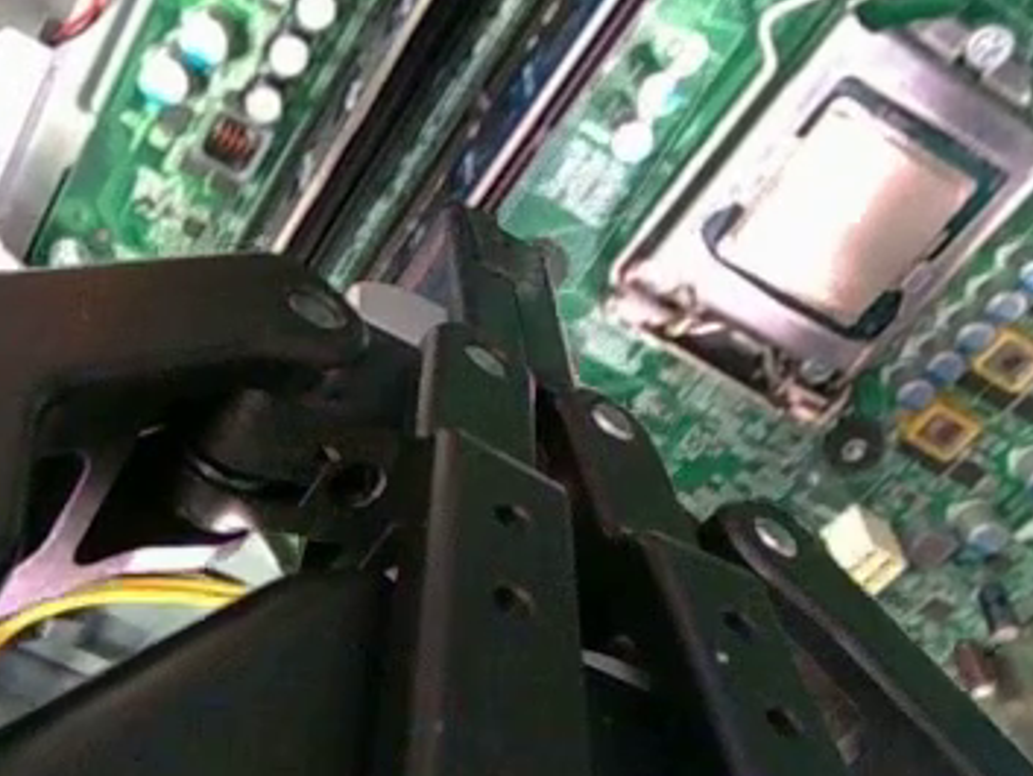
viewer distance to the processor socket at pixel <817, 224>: 19.7 centimetres.
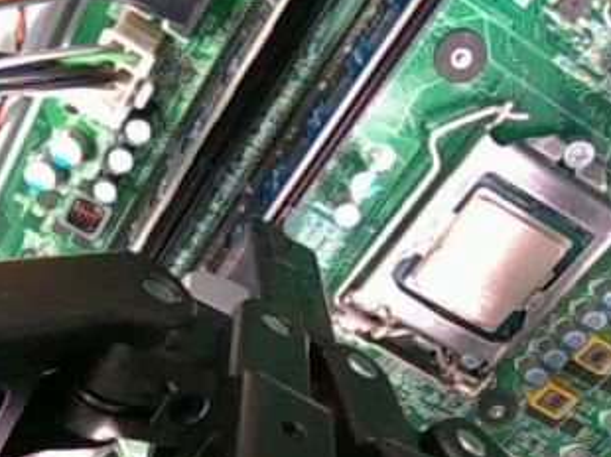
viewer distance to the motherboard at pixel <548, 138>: 18.6 centimetres.
